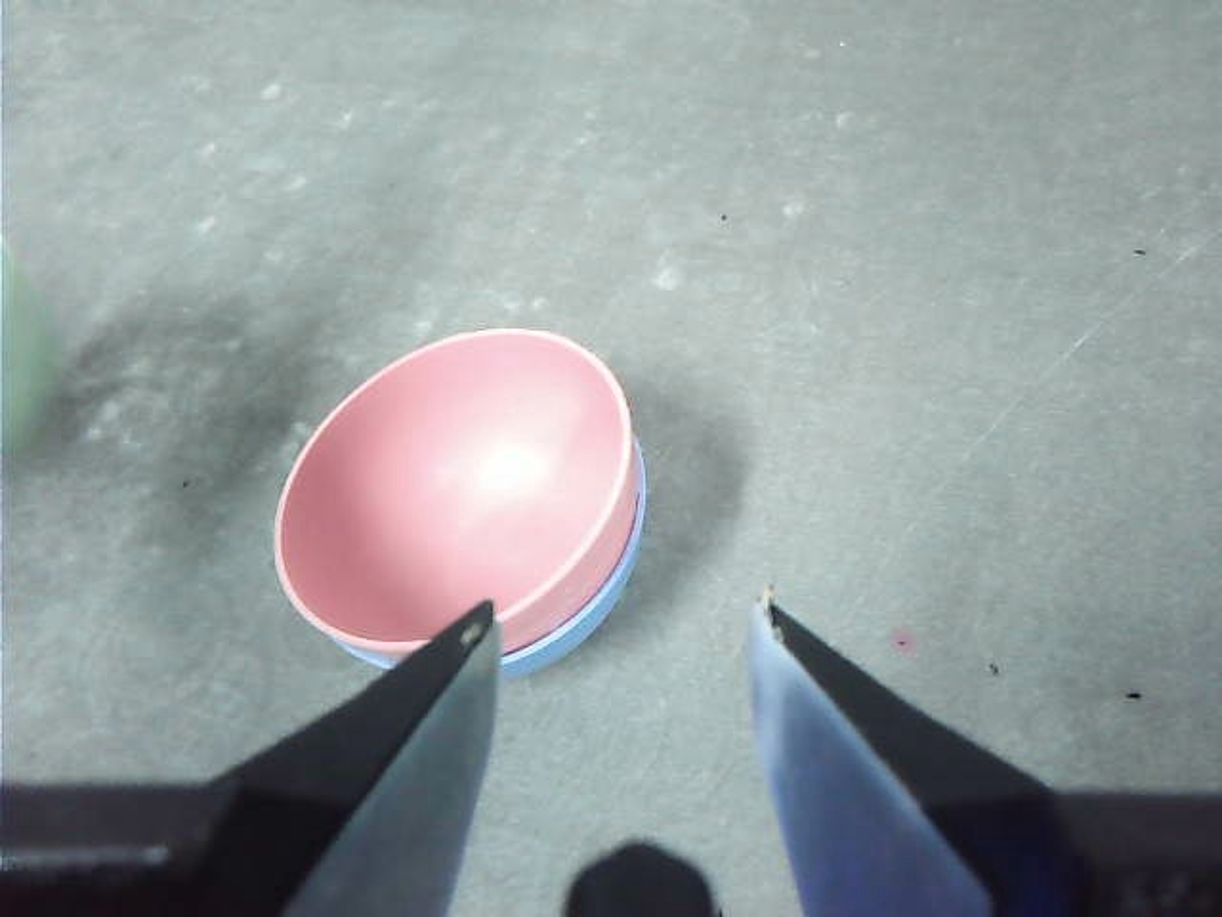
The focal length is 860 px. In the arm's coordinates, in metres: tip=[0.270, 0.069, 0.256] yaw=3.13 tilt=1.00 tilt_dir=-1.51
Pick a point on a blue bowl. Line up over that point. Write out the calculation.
Blue bowl: pixel (592, 612)
Going straight down, the gripper lands at: (683, 889)
Gap right in the image ~ -0.029 m
Gap up in the image ~ 0.085 m
Image right, in the arm's axes = (cos(yaw), sin(yaw)) = (cos(3.13), sin(3.13)) = (-1.000, 0.012)
Image up, in the arm's axes = (-sin(yaw), cos(yaw)) = (-0.012, -1.000)
Move = gap right * image right + gap up * image up = -0.029 * (-1.000, 0.012) + 0.085 * (-0.012, -1.000) = (0.028, -0.085) m
New position = tip + move = (0.270, 0.069) + (0.028, -0.085) = (0.298, -0.016) m
Distance to move = sqrt(0.028**2 + (-0.085)**2) = 0.089 m
Already lined up (within 0.02 m)? 0.089 >= 0.02, so no
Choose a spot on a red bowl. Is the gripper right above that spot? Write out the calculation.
Red bowl: pixel (459, 488)
Going straight down, the gripper lands at: (683, 889)
Gap right in the image ~ -0.101 m
Gap up in the image ~ 0.171 m
Image right, in the arm's axes = (cos(yaw), sin(yaw)) = (cos(3.13), sin(3.13)) = (-1.000, 0.012)
Image up, in the arm's axes = (-sin(yaw), cos(yaw)) = (-0.012, -1.000)
Move = gap right * image right + gap up * image up = -0.101 * (-1.000, 0.012) + 0.171 * (-0.012, -1.000) = (0.099, -0.172) m
New position = tip + move = (0.270, 0.069) + (0.099, -0.172) = (0.369, -0.103) m
Distance to move = sqrt(0.099**2 + (-0.172)**2) = 0.198 m
Lined up (within 0.02 m)? 0.198 >= 0.02, so no
